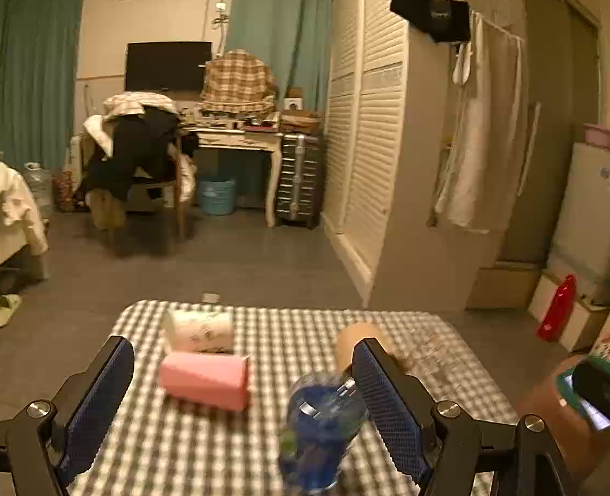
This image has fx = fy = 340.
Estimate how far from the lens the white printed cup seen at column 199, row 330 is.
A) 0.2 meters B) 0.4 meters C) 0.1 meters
B
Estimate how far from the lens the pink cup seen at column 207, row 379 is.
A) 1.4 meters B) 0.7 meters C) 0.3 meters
C
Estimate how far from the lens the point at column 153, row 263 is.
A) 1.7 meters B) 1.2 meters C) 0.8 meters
A
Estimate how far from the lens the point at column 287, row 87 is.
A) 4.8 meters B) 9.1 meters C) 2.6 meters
C
